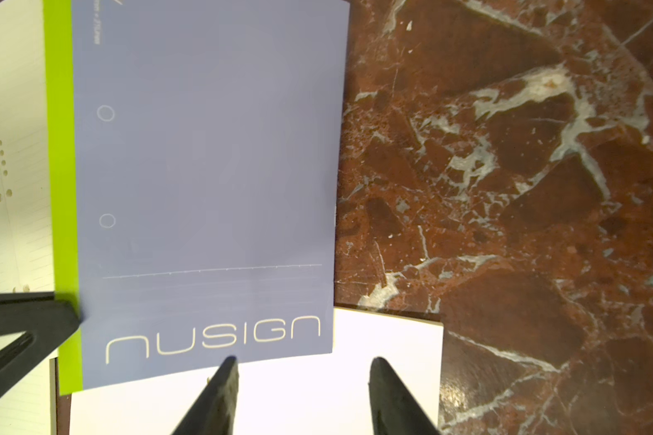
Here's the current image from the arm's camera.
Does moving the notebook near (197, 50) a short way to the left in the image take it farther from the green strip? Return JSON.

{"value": "no"}

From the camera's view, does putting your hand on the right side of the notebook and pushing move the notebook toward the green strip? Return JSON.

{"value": "yes"}

